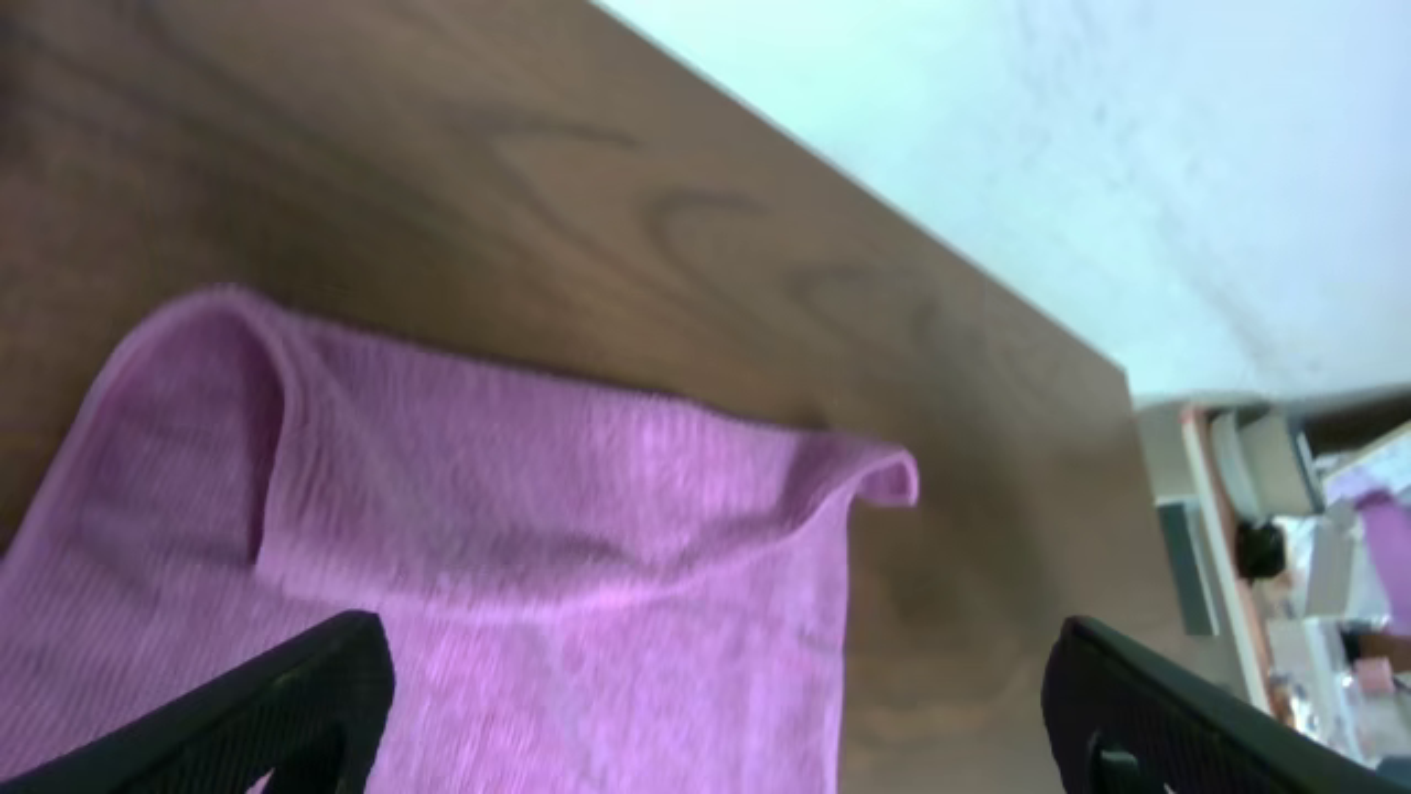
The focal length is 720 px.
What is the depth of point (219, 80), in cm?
20.7
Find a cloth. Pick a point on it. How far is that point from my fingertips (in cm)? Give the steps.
Where the fingertips would meet: at (704, 652), depth ≈ 9.5 cm
Cloth: at (585, 537), depth ≈ 25.5 cm
Forward = object depth − fingertip depth = 25.5 − 9.5 = 16.0 cm
Right of the fingertips ≈ -4.4 cm
Down from the fingertips ≈ 1.5 cm
Distance = √(forward² + right² + down²) = √(16.0² + (-4.4)² + 1.5²) = 16.7 cm
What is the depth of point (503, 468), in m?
0.24
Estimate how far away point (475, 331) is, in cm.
24.9
